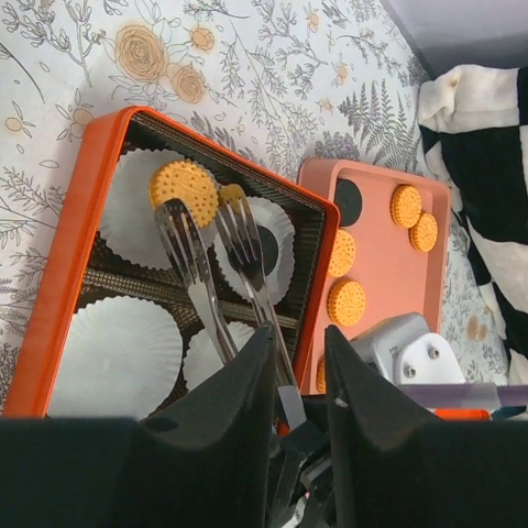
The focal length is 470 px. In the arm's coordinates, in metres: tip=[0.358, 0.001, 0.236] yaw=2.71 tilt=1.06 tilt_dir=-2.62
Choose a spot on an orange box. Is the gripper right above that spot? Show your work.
Orange box: at (90, 275)
Going straight down, the gripper lands at: (87, 284)
Error right in the picture ≈ 0.011 m
Error up in the picture ≈ 0.002 m
Picture right, in the arm's axes = (cos(yaw), sin(yaw)) = (cos(2.71), sin(2.71)) = (-0.908, 0.418)
Picture up, in the arm's axes = (-sin(yaw), cos(yaw)) = (-0.418, -0.908)
Move = error right × picture right + error up × picture up = 0.011 × (-0.908, 0.418) + 0.002 × (-0.418, -0.908) = (-0.011, 0.003) m
New position = tip + move = (0.358, 0.001) + (-0.011, 0.003) = (0.347, 0.004) m
Distance to move = √((-0.011)² + 0.003²) = 0.011 m
Lined up (within 0.02 m)? 0.011 < 0.02, so yes
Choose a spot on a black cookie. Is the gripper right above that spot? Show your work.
Black cookie: at (349, 200)
Going straight down, the gripper lands at: (87, 284)
Error right in the picture ≈ 0.256 m
Error up in the picture ≈ 0.059 m
Picture right, in the arm's axes = (cos(yaw), sin(yaw)) = (cos(2.71), sin(2.71)) = (-0.908, 0.418)
Picture up, in the arm's axes = (-sin(yaw), cos(yaw)) = (-0.418, -0.908)
Move = error right × picture right + error up × picture up = 0.256 × (-0.908, 0.418) + 0.059 × (-0.418, -0.908) = (-0.257, 0.053) m
New position = tip + move = (0.358, 0.001) + (-0.257, 0.053) = (0.101, 0.054) m
Distance to move = √((-0.257)² + 0.053²) = 0.262 m
Lined up (within 0.02 m)? 0.262 ≥ 0.02, so no
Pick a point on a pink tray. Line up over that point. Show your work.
Pink tray: at (397, 272)
Going straight down, the gripper lands at: (87, 284)
Error right in the picture ≈ 0.365 m
Error up in the picture ≈ -0.018 m (as if seen from straight overhead; perspective puts the point's pixel above the landing spot)
Picture right, in the arm's axes = (cos(yaw), sin(yaw)) = (cos(2.71), sin(2.71)) = (-0.908, 0.418)
Picture up, in the arm's axes = (-sin(yaw), cos(yaw)) = (-0.418, -0.908)
Move = error right × picture right + error up × picture up = 0.365 × (-0.908, 0.418) + (-0.018) × (-0.418, -0.908) = (-0.324, 0.169) m
New position = tip + move = (0.358, 0.001) + (-0.324, 0.169) = (0.034, 0.170) m
Distance to move = √((-0.324)² + 0.169²) = 0.365 m
Lined up before moving (within 0.02 m)? 0.365 ≥ 0.02, so no
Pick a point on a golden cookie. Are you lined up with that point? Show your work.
Golden cookie: at (407, 200)
Going straight down, the gripper lands at: (87, 284)
Error right in the picture ≈ 0.362 m
Error up in the picture ≈ 0.064 m
Picture right, in the arm's axes = (cos(yaw), sin(yaw)) = (cos(2.71), sin(2.71)) = (-0.908, 0.418)
Picture up, in the arm's axes = (-sin(yaw), cos(yaw)) = (-0.418, -0.908)
Move = error right × picture right + error up × picture up = 0.362 × (-0.908, 0.418) + 0.064 × (-0.418, -0.908) = (-0.355, 0.093) m
New position = tip + move = (0.358, 0.001) + (-0.355, 0.093) = (0.003, 0.094) m
Distance to move = √((-0.355)² + 0.093²) = 0.367 m
Lined up (within 0.02 m)? 0.367 ≥ 0.02, so no
